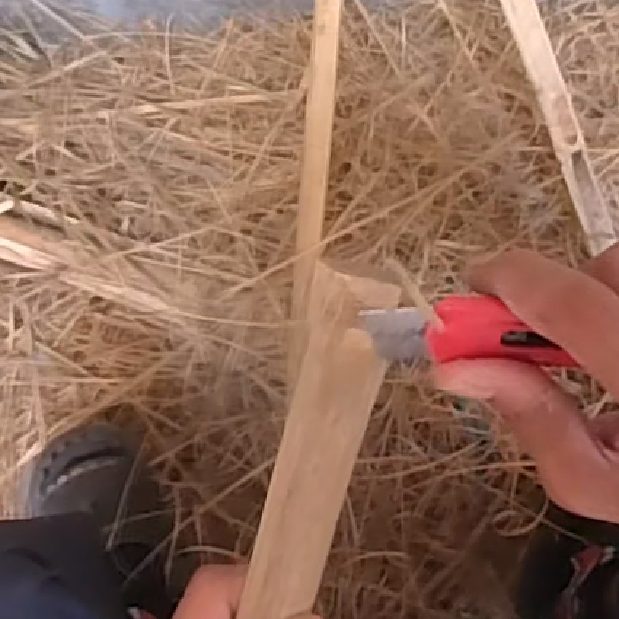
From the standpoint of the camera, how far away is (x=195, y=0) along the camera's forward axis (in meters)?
1.035

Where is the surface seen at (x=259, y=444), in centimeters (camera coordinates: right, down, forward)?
(-5.1, 14.1, 89.8)

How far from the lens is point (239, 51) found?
41.06 inches

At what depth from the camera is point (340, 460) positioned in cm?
27.5

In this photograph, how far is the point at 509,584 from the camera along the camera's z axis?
0.896 meters

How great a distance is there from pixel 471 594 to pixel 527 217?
401 mm

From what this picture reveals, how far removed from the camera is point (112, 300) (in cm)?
101.5

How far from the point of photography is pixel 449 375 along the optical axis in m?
0.257

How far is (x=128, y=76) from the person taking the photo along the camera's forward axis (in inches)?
43.24

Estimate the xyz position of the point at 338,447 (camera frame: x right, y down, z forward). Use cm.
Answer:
(0.9, 4.3, 27.1)

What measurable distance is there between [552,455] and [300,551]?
8.9 centimetres

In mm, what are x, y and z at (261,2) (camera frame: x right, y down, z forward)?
(-56, -366, 1005)

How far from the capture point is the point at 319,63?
700mm

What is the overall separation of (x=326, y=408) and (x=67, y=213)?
2.486 feet

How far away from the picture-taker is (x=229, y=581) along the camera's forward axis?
0.305 m

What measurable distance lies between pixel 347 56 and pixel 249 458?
0.476 metres
